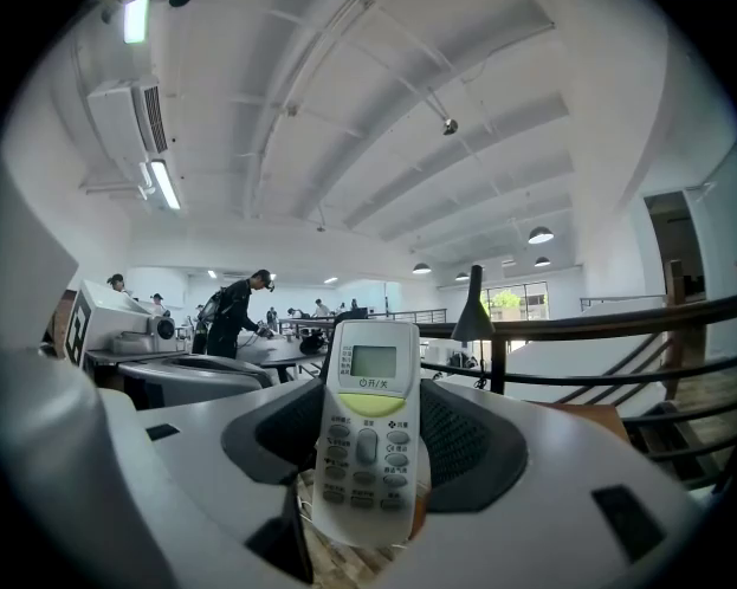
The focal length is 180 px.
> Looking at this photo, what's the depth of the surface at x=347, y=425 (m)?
It's 0.078 m away.
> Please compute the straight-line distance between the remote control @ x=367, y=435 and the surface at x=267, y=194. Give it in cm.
About 419.9 cm, straight-line.
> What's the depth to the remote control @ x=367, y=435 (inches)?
Depth: 2.9 in.
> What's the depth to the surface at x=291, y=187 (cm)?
Roughly 306.4 cm from the viewpoint.
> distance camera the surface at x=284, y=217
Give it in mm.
It's 3920 mm away.
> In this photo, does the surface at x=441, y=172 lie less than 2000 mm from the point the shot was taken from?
no
